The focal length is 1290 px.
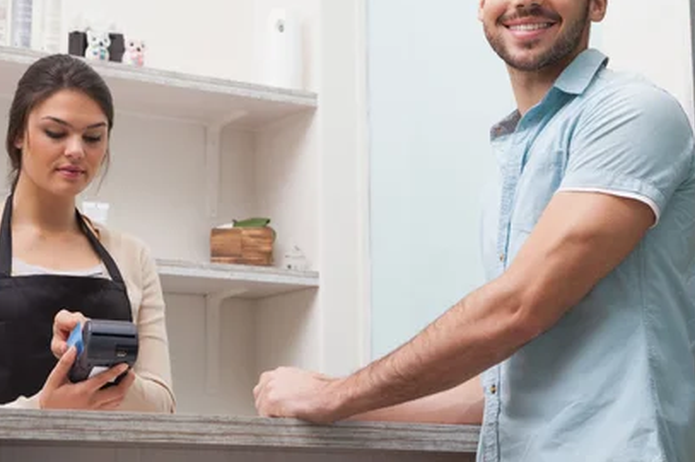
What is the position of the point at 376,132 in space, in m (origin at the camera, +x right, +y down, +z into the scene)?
(0.07, -0.26, 3.33)

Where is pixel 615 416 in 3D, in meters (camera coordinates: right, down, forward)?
(0.30, 0.21, 1.46)

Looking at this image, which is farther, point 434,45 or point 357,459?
point 434,45

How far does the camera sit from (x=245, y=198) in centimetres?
363

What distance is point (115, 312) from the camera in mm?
2412

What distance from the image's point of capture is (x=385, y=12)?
332cm

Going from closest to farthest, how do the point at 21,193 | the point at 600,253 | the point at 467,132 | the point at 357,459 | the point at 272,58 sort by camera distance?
1. the point at 600,253
2. the point at 357,459
3. the point at 21,193
4. the point at 467,132
5. the point at 272,58

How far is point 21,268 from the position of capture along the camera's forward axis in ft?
7.70

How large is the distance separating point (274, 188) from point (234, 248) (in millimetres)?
261

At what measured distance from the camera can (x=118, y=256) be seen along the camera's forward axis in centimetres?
250

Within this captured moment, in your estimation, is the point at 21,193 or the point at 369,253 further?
the point at 369,253

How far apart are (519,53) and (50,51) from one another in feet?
5.52

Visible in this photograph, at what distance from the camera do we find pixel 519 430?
5.06 feet

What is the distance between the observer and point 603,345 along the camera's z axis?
4.88 ft

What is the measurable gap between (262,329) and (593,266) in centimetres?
218

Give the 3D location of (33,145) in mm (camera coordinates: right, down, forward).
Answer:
(-591, -160, 2404)

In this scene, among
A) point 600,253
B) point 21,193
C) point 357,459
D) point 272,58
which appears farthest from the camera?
point 272,58

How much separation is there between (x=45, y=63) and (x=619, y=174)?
1.37 m

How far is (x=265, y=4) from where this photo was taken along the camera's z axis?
3627 millimetres

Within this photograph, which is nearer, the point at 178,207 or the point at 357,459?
the point at 357,459

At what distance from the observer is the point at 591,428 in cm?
147

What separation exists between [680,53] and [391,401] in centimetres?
81

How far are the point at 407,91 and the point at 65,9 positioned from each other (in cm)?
94
